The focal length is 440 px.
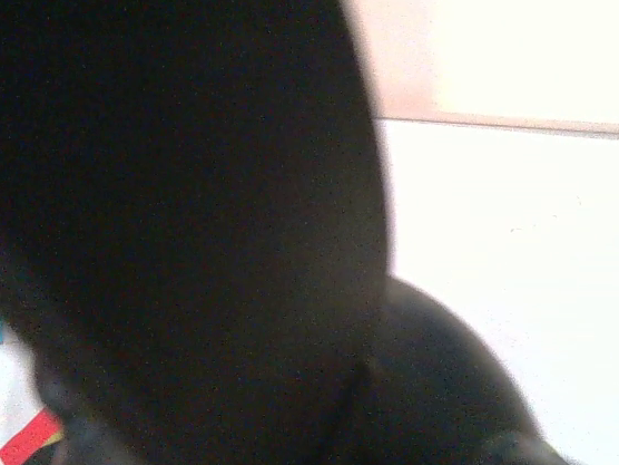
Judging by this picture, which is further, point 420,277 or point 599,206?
point 599,206

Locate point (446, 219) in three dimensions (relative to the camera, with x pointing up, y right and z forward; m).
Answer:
(0.011, 0.109, 0.354)

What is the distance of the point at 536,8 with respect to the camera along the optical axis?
0.353 m

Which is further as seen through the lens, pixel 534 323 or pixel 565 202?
pixel 565 202

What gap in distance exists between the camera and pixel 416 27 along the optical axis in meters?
0.378

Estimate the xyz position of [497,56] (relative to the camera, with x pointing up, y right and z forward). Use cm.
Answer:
(15.3, 16.3, 38.7)

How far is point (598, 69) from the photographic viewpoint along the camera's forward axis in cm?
38.2

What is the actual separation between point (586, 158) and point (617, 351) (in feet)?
0.596

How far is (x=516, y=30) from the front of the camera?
1.209 feet

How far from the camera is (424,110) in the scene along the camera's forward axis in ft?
1.442

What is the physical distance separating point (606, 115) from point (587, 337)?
237 millimetres

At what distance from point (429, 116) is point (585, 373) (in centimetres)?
26.8

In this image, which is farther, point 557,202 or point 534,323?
point 557,202

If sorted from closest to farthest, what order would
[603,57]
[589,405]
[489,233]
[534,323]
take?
1. [589,405]
2. [534,323]
3. [489,233]
4. [603,57]

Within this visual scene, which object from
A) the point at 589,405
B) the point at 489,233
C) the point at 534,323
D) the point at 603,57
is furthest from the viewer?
the point at 603,57

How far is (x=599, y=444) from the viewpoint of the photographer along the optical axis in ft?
0.817

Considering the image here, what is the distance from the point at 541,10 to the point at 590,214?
0.546 feet

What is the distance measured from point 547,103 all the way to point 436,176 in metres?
0.135

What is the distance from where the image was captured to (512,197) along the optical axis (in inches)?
14.41

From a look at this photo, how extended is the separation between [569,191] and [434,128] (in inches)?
5.02

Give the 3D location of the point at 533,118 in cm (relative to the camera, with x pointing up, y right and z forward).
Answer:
(10.9, 21.6, 42.9)

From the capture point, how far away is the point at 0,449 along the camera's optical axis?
255 mm

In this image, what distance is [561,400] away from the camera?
0.867 feet
